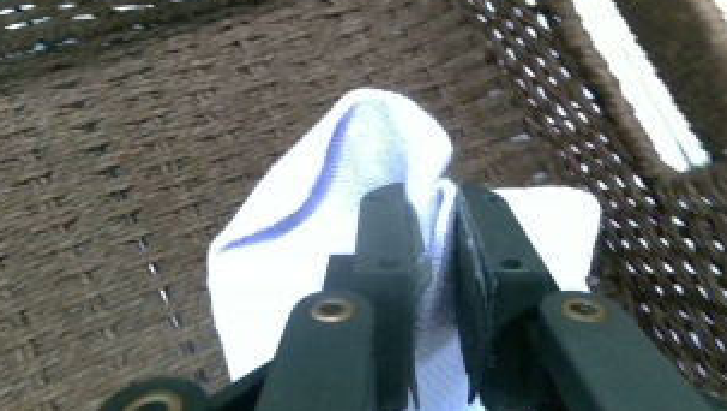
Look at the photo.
Camera distance of the point at [365, 352]? A rough figure will do.
6 cm
Camera distance of the brown wicker basket located at [51, 147]? A rough figure will do.
23 cm
Camera distance of the pale lavender sock located at [329, 205]? A rough figure will do.
11 cm
